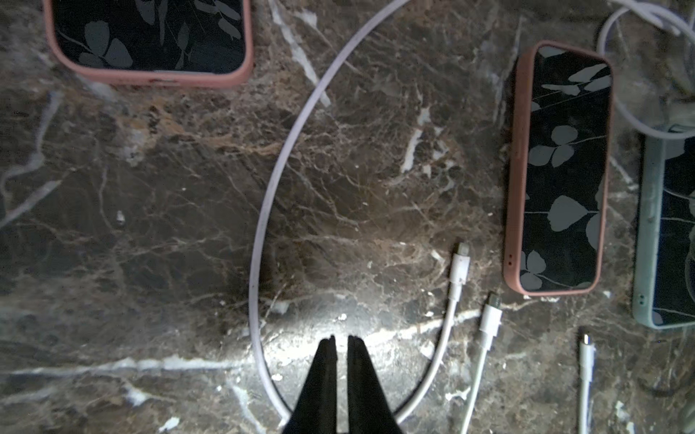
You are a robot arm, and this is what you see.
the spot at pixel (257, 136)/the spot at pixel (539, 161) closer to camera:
The spot at pixel (257, 136).
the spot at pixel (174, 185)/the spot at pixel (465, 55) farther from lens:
The spot at pixel (465, 55).
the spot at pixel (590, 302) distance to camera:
182mm.
